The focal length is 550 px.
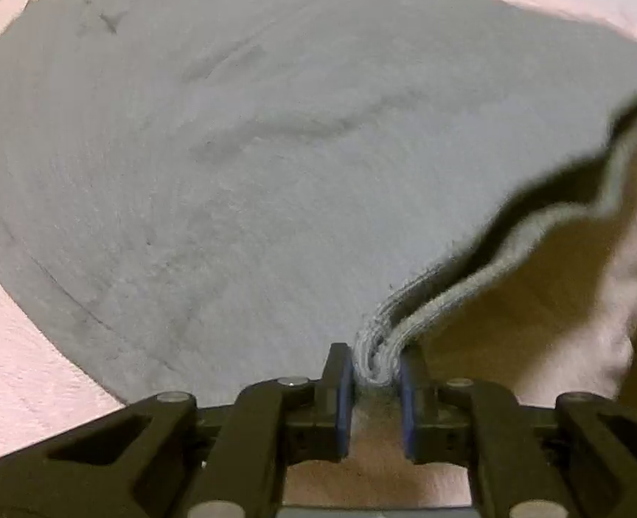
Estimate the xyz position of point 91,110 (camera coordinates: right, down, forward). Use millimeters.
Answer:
(-195, -122, 426)

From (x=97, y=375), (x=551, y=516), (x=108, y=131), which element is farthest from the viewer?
(x=108, y=131)

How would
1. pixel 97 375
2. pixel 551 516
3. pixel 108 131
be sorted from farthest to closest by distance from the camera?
pixel 108 131, pixel 97 375, pixel 551 516

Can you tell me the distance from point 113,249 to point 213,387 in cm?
12.6

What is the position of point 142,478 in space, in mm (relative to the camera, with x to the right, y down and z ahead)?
(-27, 32, 74)

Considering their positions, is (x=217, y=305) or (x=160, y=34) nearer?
(x=217, y=305)

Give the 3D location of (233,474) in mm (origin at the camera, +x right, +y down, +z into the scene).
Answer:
(-13, 31, 75)

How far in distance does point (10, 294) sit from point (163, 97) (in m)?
0.20

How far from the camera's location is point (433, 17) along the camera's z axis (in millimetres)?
451

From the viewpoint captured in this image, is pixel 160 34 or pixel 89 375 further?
pixel 160 34

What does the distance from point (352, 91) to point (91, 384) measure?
0.893ft

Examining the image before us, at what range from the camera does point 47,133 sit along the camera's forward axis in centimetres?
41.7

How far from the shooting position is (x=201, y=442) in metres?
0.09

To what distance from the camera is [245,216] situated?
342 millimetres

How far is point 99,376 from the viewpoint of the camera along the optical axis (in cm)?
29.2

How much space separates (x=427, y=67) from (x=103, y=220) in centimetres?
26.6

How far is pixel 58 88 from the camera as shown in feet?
1.49

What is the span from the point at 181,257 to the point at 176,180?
6.6 cm

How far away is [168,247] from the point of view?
336 mm

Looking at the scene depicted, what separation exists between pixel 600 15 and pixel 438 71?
22.8 centimetres

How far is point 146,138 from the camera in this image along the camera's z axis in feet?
1.30

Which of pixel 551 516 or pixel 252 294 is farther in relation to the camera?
pixel 252 294

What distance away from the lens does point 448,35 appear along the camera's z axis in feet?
1.41
